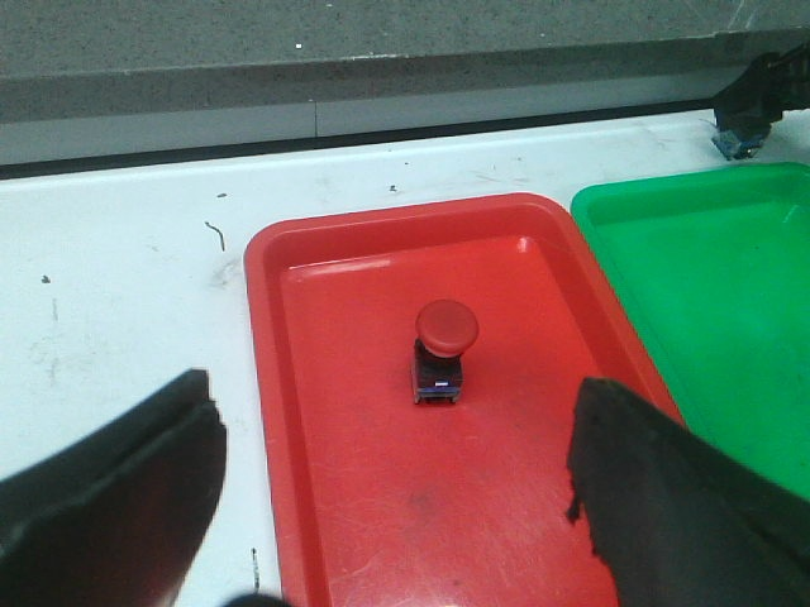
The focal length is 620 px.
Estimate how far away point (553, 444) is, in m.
0.411
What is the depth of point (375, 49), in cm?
51.5
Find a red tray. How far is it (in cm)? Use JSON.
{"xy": [409, 505], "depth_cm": 37.8}
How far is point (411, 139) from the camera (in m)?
0.600
